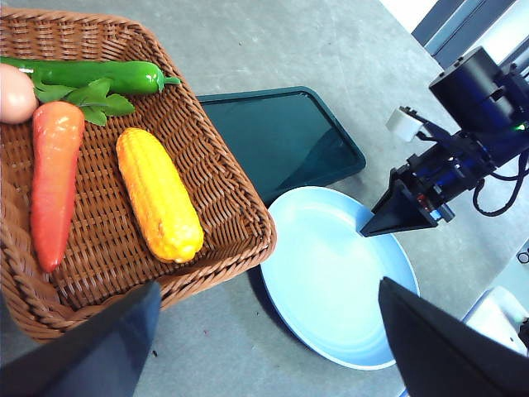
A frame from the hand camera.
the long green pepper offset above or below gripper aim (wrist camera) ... 57 millimetres up
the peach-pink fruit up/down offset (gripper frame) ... 47 millimetres up
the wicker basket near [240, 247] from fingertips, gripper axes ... 27 millimetres to the left, then 80 millimetres down, then 180 millimetres forward
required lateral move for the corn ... Left
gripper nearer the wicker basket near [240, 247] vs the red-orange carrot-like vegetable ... The wicker basket
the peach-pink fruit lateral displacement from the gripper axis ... 207 millimetres to the left
